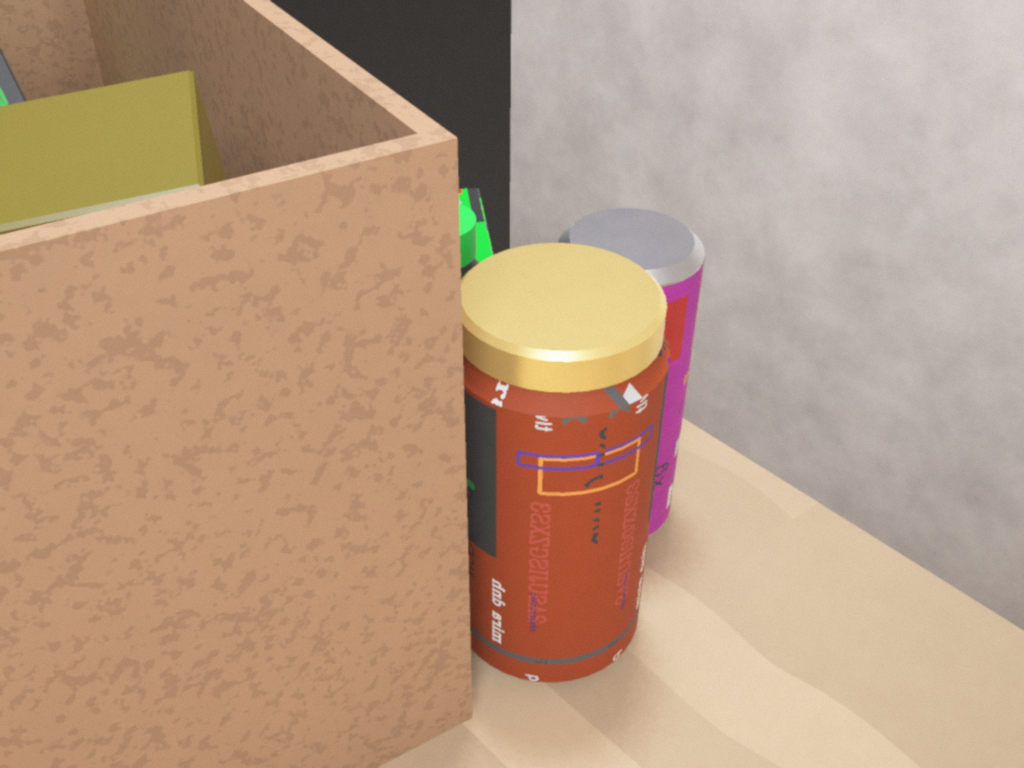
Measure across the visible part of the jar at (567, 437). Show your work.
Actual span ~ 15.6 cm
Opposite edges: (563, 243), (574, 679)
Apparent span = sqrt((574 - 563)**2 + (679 - 243)**2) = 436 px
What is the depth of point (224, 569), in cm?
26.9
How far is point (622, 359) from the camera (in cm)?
29.8
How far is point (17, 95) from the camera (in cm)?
33.5
